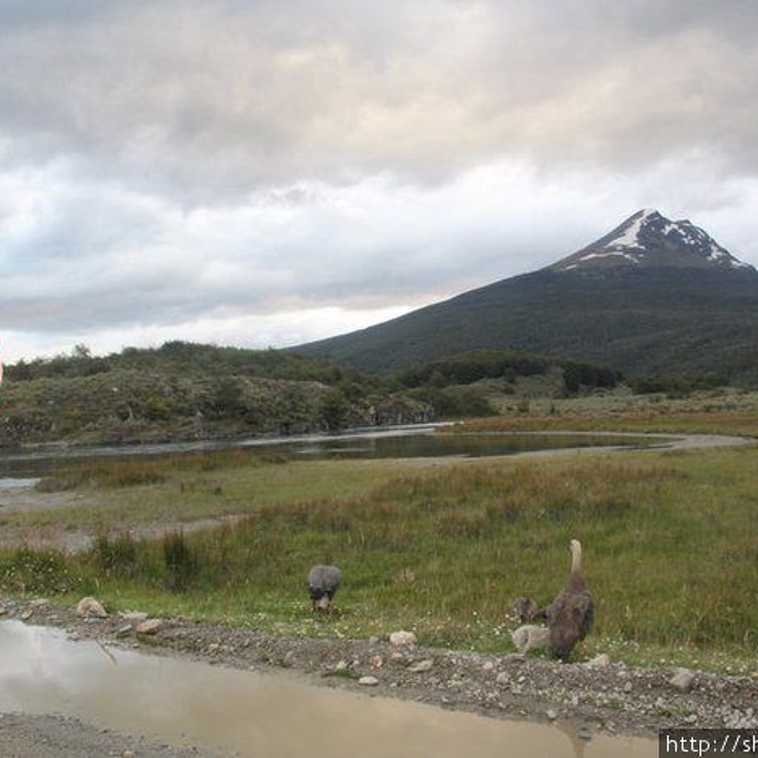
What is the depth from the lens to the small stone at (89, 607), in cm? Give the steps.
Opposite edges: (75, 611), (107, 613)
True span across the line of sight: about 36.2 cm
Apparent span = sqrt((107 - 75)^2 + (613 - 611)^2) = 32 px
Focal length: about 660 px
Distance from the camera = focal length * true span / apparent span = 660 * 36.2 / 32 = 746.6 cm
